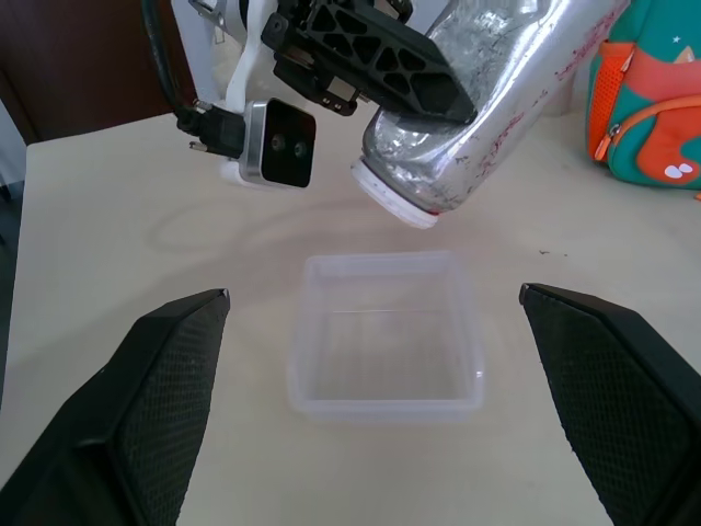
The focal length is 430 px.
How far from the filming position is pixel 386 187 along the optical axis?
0.185 m

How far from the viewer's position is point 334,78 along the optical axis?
0.641 ft

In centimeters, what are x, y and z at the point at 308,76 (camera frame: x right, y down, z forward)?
(-1.6, -8.6, 20.3)

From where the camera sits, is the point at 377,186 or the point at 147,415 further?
the point at 377,186

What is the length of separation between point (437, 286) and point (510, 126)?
0.169 meters

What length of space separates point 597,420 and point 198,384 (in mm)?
71

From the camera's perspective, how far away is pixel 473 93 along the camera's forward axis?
0.161 metres

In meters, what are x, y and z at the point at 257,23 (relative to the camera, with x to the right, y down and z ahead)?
(-0.038, -0.106, 0.193)

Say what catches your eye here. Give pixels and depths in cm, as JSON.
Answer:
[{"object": "box", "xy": [383, 340], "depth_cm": 28.8}]

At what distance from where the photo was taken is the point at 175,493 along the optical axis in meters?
0.070

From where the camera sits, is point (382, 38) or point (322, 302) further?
point (322, 302)

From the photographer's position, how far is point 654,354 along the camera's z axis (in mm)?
65

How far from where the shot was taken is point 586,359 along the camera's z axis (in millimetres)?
76

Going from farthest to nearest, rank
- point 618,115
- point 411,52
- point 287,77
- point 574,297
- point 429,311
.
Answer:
point 618,115 → point 429,311 → point 287,77 → point 411,52 → point 574,297

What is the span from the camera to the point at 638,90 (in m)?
0.389

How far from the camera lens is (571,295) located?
87 millimetres

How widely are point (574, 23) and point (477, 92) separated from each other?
1.57 inches

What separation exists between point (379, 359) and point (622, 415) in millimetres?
213
